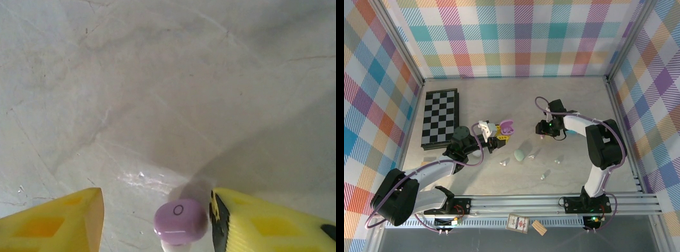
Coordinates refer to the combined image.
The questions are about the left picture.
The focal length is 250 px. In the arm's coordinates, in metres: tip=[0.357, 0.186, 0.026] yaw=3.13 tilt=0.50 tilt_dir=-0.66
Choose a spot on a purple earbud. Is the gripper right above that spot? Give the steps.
Purple earbud: at (180, 219)
Going straight down, the gripper lands at: (169, 184)
Error right in the picture ≈ 0.008 m
Error up in the picture ≈ -0.008 m
Picture right, in the arm's axes = (cos(yaw), sin(yaw)) = (cos(3.13), sin(3.13)) = (-1.000, 0.012)
Picture up, in the arm's axes = (-sin(yaw), cos(yaw)) = (-0.012, -1.000)
Move = error right · picture right + error up · picture up = 0.008 · (-1.000, 0.012) + (-0.008) · (-0.012, -1.000) = (-0.008, 0.008) m
Goal = tip + move = (0.357, 0.186) + (-0.008, 0.008) = (0.349, 0.194) m
Distance to move = √((-0.008)² + 0.008²) = 0.011 m
Lined up (within 0.02 m)? 0.011 < 0.02, so yes
